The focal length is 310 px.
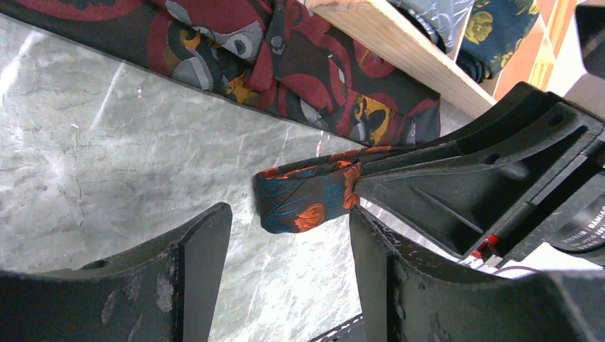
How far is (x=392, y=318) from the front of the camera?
7.9 centimetres

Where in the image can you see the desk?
(107, 164)

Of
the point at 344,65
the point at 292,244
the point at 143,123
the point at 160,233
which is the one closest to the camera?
the point at 143,123

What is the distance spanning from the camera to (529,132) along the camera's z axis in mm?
160

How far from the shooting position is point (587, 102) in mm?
169

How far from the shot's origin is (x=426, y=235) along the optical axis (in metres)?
0.197

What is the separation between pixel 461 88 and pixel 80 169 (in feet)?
0.956

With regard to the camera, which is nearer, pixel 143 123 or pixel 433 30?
pixel 143 123

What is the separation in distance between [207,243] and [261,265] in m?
0.117

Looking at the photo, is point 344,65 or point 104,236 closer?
point 104,236

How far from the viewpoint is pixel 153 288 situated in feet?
0.235

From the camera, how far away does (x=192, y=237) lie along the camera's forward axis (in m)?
0.098

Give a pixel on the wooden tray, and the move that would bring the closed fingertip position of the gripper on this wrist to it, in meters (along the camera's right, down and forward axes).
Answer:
[399, 39], offset (0.068, -0.102, 0.045)

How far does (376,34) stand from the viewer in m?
0.195

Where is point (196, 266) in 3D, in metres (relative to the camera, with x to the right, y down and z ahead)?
(-0.034, 0.031, 0.100)

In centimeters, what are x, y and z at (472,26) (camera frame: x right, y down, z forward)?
(13.3, -11.4, 23.6)

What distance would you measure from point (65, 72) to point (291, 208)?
122 millimetres

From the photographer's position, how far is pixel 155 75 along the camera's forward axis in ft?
0.466

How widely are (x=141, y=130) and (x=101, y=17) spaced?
48 mm
